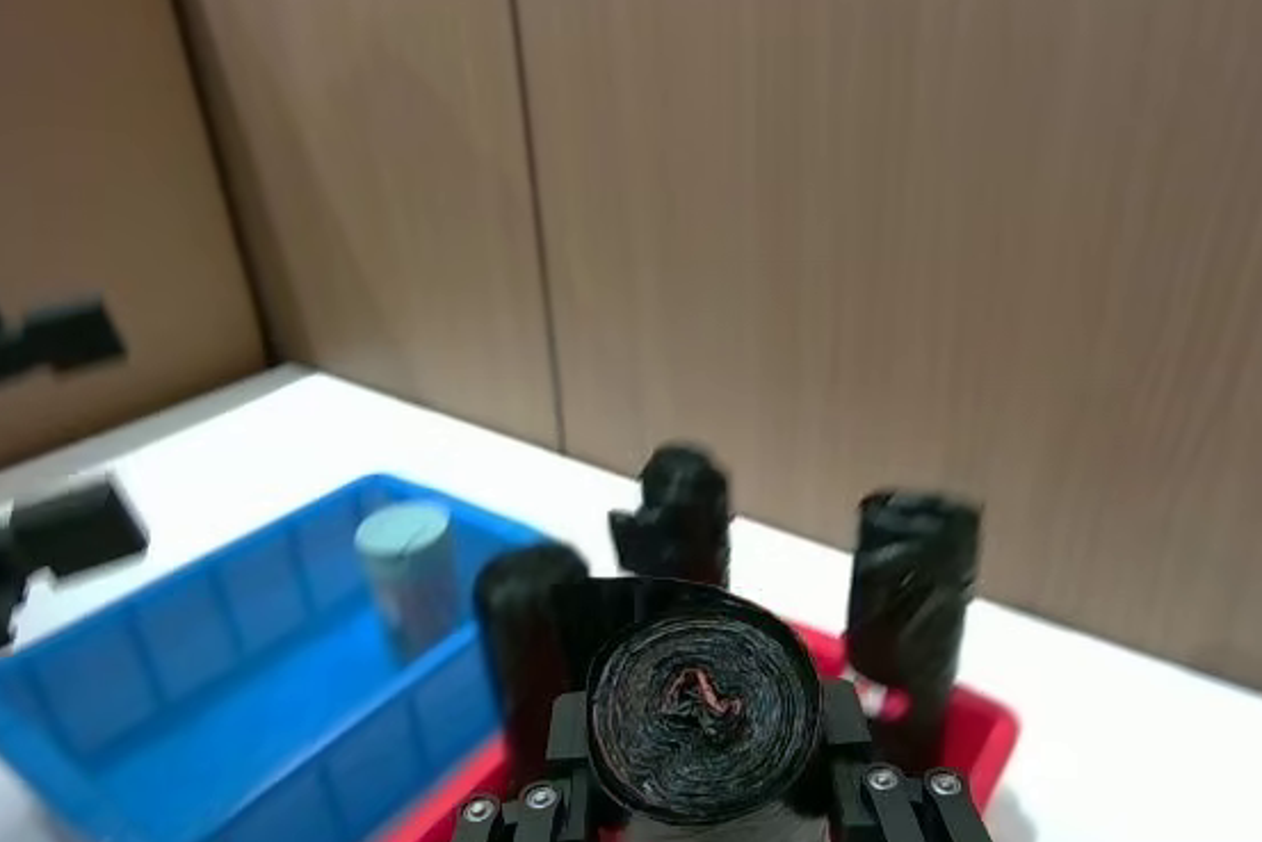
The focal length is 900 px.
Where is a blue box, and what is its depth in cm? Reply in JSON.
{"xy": [224, 724], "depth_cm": 46.8}
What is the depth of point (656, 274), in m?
0.586
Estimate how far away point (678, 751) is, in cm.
13.9
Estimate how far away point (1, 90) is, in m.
0.667
